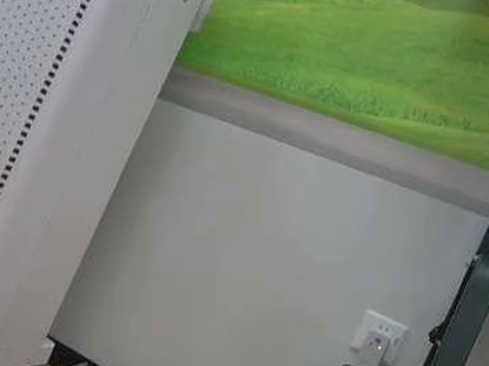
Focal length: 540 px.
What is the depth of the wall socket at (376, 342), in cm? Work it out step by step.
Physical size ≈ 8.7 cm
Edge pixels: (355, 333), (398, 352)
Size in pixels = √((398 - 355)² + (352 - 333)²) = 47 px
Distance = focal length · physical size / size in pixels = 540 · 8.7 / 47 = 100.0 cm
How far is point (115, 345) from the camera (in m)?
1.244
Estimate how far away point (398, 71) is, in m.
1.120
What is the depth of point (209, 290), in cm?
119.0
